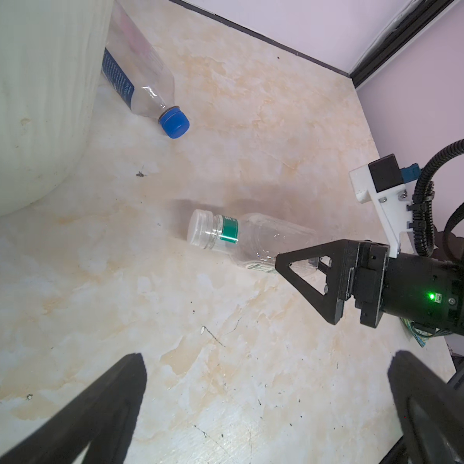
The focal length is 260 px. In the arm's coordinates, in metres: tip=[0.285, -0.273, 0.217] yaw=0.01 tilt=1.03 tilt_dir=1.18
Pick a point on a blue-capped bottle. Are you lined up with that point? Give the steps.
Blue-capped bottle: at (136, 71)
Spot straight below the gripper: (146, 359)
Error right in the picture ≈ -0.069 m
Error up in the picture ≈ 0.267 m
Picture right, in the arm's axes = (cos(yaw), sin(yaw)) = (cos(0.01), sin(0.01)) = (1.000, 0.010)
Picture up, in the arm's axes = (-sin(yaw), cos(yaw)) = (-0.010, 1.000)
Move = error right · picture right + error up · picture up = -0.069 · (1.000, 0.010) + 0.267 · (-0.010, 1.000) = (-0.072, 0.266) m
New position = tip + move = (0.285, -0.273) + (-0.072, 0.266) = (0.213, -0.007) m
Distance to move = √((-0.072)² + 0.266²) = 0.276 m
Lined up (within 0.02 m)? 0.276 ≥ 0.02, so no
